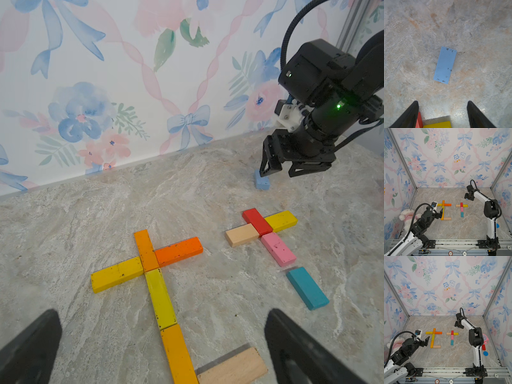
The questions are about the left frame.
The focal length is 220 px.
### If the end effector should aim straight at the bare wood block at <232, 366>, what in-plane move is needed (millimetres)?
right: 88, down: 227

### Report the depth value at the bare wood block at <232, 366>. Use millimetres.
280

